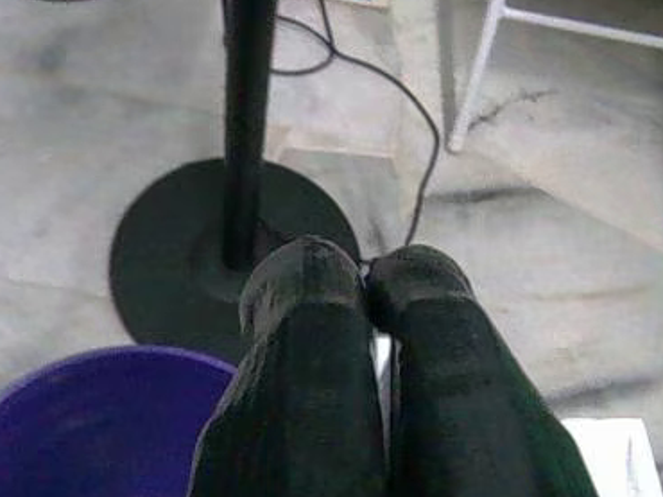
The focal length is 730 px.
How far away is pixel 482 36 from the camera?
0.892 metres

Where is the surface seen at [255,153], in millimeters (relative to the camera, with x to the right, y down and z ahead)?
(-71, -88, 665)

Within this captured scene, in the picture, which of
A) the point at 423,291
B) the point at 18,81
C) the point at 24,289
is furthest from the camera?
the point at 18,81

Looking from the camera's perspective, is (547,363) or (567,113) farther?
(567,113)

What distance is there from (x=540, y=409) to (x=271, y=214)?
0.802 m

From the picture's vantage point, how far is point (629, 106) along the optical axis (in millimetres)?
1063

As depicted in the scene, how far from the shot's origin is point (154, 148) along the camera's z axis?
2.994 feet

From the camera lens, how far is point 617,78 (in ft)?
3.566

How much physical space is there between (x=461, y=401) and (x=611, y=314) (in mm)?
899

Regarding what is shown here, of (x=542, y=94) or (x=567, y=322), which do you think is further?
(x=542, y=94)

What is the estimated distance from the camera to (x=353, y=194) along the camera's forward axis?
91.4 centimetres

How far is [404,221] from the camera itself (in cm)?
90.6

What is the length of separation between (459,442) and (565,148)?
1008 mm

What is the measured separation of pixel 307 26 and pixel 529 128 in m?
0.346

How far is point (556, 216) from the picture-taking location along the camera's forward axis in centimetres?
95.1

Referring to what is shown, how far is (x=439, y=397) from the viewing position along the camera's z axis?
65mm

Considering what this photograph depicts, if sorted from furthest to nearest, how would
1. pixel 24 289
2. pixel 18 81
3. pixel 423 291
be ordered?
pixel 18 81 → pixel 24 289 → pixel 423 291

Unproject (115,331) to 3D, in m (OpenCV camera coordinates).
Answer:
(-0.242, 0.092, 0.798)

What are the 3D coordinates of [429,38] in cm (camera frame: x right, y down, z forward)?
(14.2, -30.7, 106.2)

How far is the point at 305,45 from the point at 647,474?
96.2 centimetres

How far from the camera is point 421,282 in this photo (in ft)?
0.274

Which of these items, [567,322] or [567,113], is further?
[567,113]

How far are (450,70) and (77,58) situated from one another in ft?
1.704
